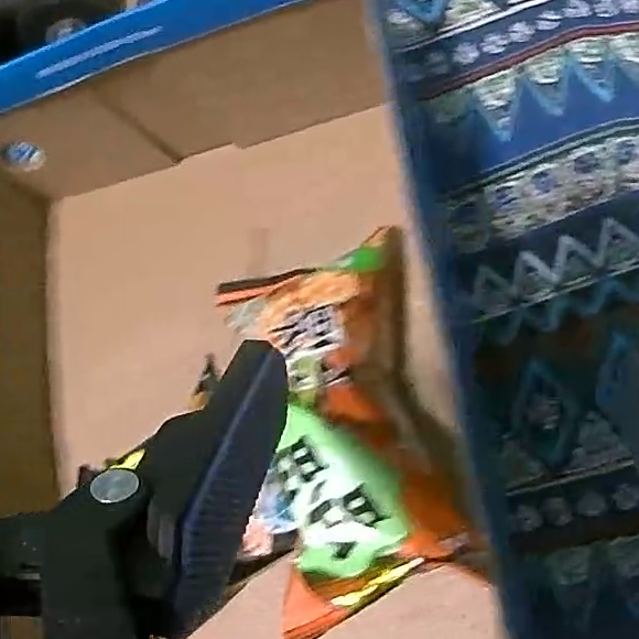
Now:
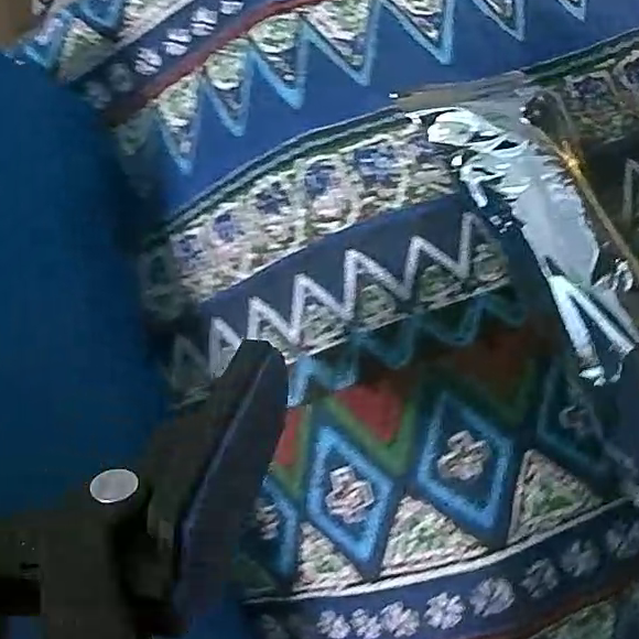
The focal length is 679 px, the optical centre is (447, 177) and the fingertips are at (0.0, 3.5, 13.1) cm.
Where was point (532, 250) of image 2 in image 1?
out of view
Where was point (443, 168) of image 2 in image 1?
out of view
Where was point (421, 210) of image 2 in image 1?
out of view
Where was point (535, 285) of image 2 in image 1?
out of view
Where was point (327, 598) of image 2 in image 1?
[589, 480]
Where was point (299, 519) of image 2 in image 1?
[581, 410]
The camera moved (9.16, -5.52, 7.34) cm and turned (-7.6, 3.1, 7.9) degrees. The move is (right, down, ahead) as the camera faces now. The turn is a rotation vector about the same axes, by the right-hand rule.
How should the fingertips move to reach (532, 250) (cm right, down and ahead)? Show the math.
Match in image 1: out of view, so can't triangulate
Estimated depth ~ 17.6 cm
Right of the camera = (x - centre x) * depth / focal length = (532 - 447) * 17.6 / 679 = 2.2 cm
Down from the camera = (y - centre y) * depth / focal length = (250 - 177) * 17.6 / 679 = 1.9 cm
From the fingertips = (right, down, depth) - fingertips = (2.2, 1.9, 17.6) - (0.0, 3.5, 13.1) = (2.2, -1.6, 4.5) cm
Is that point where the fingertips would close? no
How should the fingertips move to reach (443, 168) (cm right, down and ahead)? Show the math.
Match in image 1: out of view, so can't triangulate
Estimated depth ~ 20.2 cm
Right of the camera = (x - centre x) * depth / focal length = (443 - 447) * 20.2 / 679 = -0.1 cm
Down from the camera = (y - centre y) * depth / focal length = (168 - 177) * 20.2 / 679 = -0.3 cm
From the fingertips = (right, down, depth) - fingertips = (-0.1, -0.3, 20.2) - (0.0, 3.5, 13.1) = (-0.1, -3.8, 7.1) cm
Is that point where the fingertips would close? no
